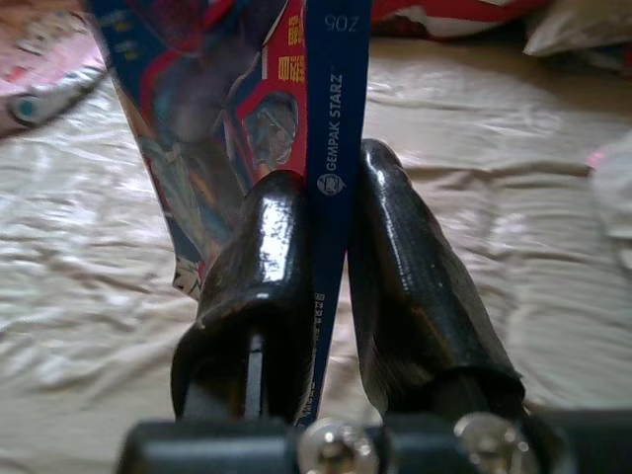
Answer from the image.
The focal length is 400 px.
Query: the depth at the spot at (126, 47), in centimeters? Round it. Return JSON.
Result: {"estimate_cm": 15}
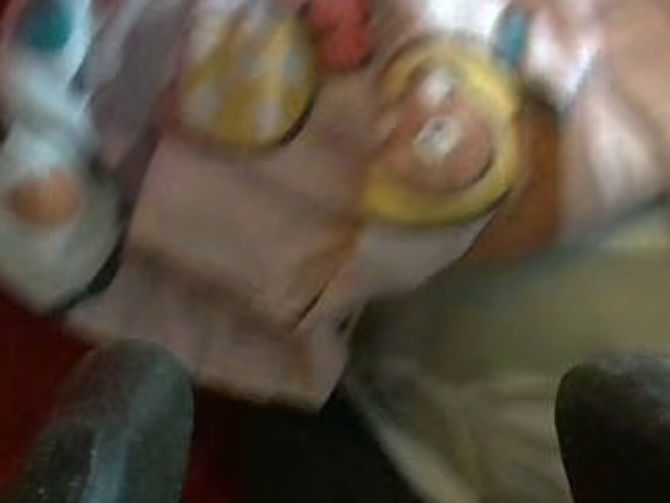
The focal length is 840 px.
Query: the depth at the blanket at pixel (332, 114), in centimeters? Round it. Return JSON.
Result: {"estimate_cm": 34}
